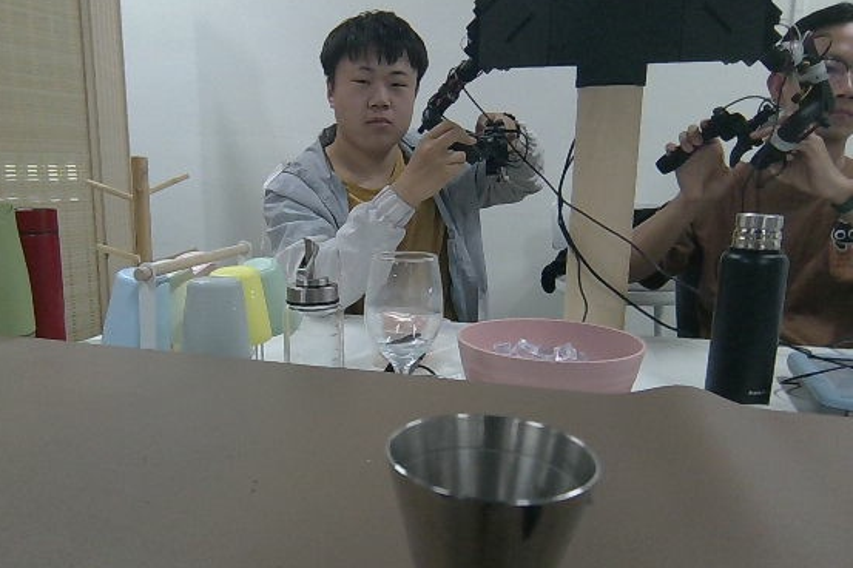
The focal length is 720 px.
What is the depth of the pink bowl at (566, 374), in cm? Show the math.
Physical size: about 18.0 cm
Edges: (458, 346), (641, 360)
Size in pixels = sqrt((641 - 458)^2 + (360 - 346)^2) = 184 px
Depth = focal length * physical size / size in pixels = 720 * 18.0 / 184 = 70.4 cm
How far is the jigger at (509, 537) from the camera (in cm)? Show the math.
Physical size: about 3.7 cm
Edges: (414, 562), (577, 521)
Size in pixels = sqrt((577 - 414)^2 + (562 - 521)^2) = 168 px
Depth = focal length * physical size / size in pixels = 720 * 3.7 / 168 = 15.9 cm
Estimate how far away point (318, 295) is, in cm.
68.4
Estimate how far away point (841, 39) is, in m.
1.324
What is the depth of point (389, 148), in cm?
134.3
